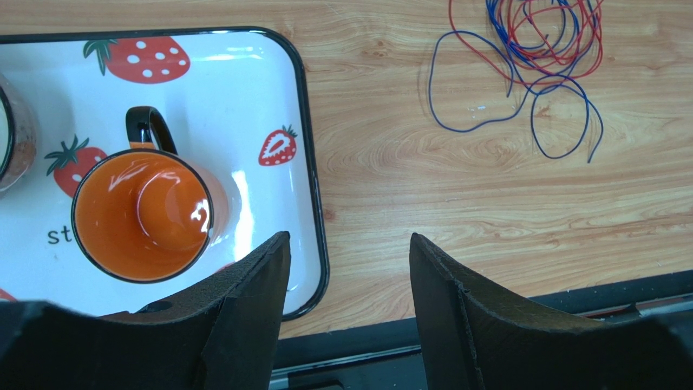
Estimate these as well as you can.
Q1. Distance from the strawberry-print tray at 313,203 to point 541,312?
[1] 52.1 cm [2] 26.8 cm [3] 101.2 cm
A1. [2] 26.8 cm

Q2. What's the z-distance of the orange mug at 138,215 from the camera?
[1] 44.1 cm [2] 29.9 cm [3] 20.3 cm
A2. [2] 29.9 cm

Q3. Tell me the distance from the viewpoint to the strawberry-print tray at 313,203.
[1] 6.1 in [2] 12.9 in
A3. [2] 12.9 in

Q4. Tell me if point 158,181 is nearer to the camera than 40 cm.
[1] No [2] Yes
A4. [2] Yes

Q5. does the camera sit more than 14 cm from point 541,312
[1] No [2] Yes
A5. [1] No

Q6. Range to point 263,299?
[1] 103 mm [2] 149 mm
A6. [1] 103 mm

